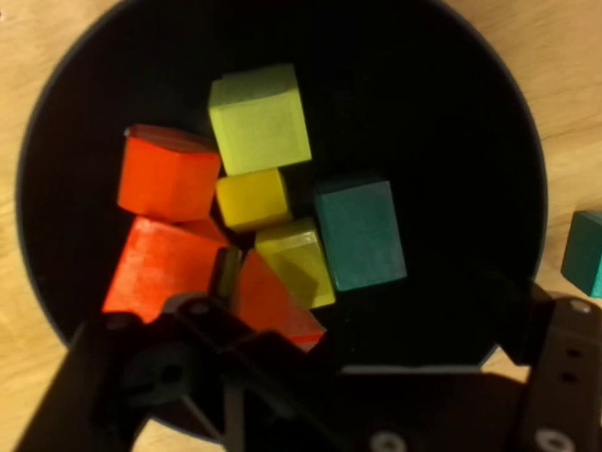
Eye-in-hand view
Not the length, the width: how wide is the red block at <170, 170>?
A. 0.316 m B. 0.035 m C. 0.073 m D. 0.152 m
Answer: B
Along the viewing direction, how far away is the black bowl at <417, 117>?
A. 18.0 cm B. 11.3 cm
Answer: A
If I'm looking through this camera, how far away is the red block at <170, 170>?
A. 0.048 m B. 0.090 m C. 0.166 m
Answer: C
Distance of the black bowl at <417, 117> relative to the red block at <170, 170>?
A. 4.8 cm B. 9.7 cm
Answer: B
